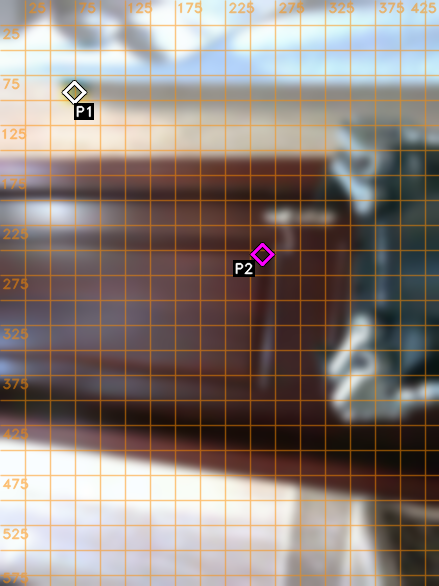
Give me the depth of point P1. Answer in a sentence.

Point P1 lies at roughly 33.1 inches from the camera.

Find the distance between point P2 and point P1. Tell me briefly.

Straight-line distance, point P2 to point P1: 23.7 inches.

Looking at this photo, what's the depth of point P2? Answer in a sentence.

From where the picture was taken, point P2 is about 34.4 inches away.

